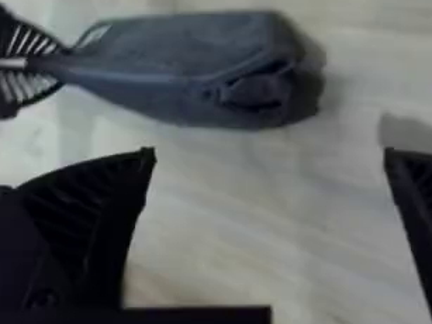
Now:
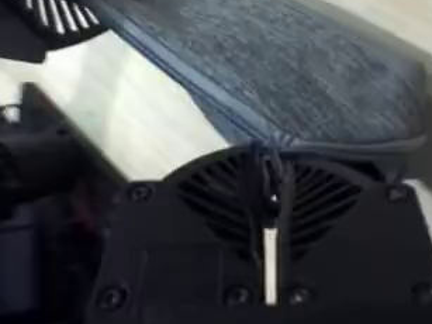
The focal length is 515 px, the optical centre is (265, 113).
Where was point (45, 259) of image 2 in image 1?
out of view
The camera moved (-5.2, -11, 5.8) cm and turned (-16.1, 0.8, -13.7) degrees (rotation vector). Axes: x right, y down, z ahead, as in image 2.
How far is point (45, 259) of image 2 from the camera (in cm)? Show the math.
Match in image 1: out of view, so can't triangulate
Estimated depth: about 156.2 cm
